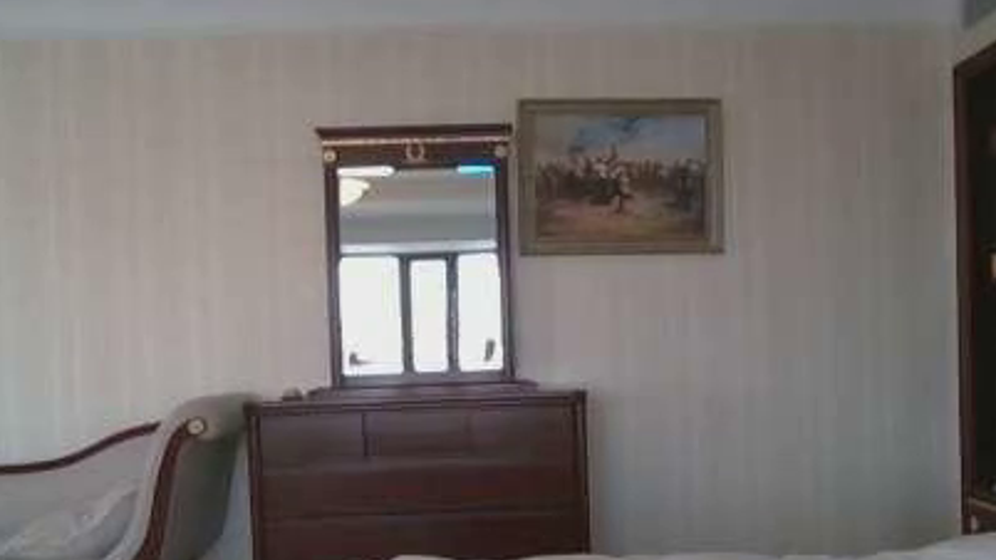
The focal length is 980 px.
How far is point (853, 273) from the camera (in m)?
3.923
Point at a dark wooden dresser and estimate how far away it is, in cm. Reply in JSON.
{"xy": [367, 479], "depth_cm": 335.0}
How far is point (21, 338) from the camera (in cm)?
371.3
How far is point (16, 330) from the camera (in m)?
3.711
